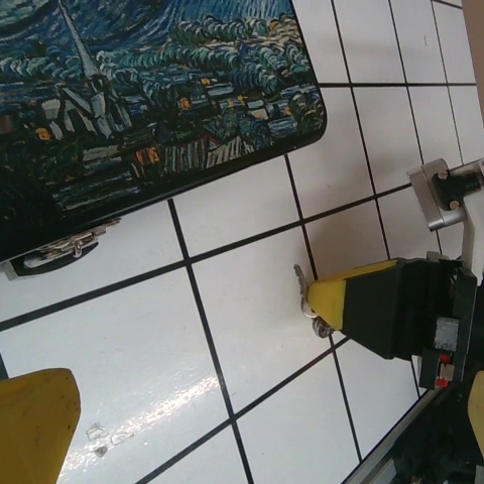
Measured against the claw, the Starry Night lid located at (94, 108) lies left.
